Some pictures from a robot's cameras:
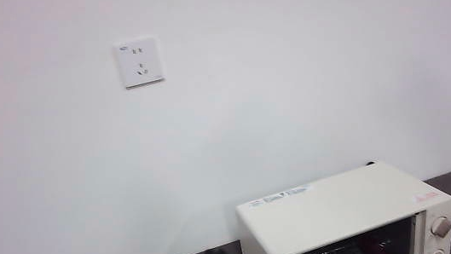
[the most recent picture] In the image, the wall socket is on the left.
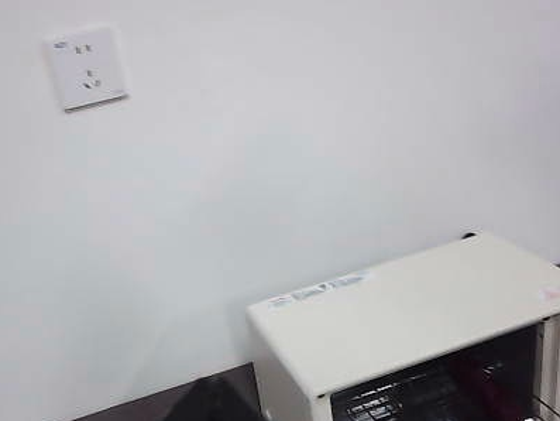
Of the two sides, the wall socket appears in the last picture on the left.
